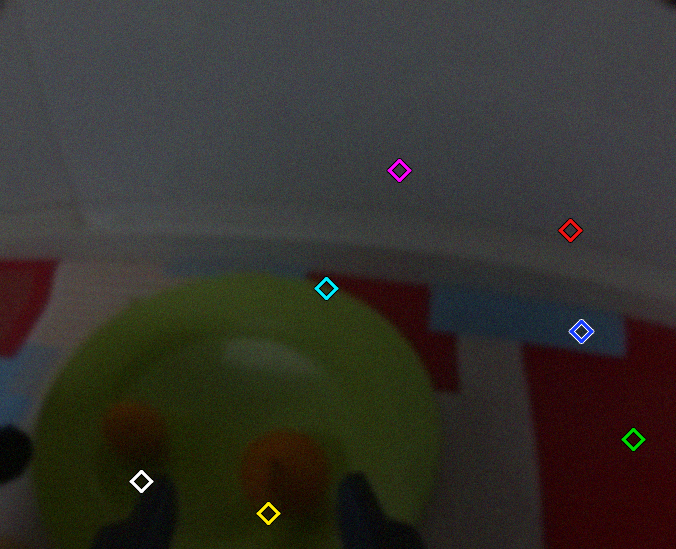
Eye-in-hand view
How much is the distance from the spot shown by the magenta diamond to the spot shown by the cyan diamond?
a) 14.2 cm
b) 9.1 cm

b

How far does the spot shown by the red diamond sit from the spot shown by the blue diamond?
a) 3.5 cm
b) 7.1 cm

b

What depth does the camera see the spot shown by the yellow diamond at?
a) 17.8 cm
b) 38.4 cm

a

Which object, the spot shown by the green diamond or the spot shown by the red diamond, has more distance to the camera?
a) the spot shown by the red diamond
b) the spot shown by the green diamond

a

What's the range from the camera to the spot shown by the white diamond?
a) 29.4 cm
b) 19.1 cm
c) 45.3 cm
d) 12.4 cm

b

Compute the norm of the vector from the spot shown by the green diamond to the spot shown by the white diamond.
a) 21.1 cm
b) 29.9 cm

b

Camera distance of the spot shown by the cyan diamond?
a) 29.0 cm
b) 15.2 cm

a

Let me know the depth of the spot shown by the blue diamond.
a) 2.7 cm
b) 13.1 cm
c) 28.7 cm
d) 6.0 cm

c

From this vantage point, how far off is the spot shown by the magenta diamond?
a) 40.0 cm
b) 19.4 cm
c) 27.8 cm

c

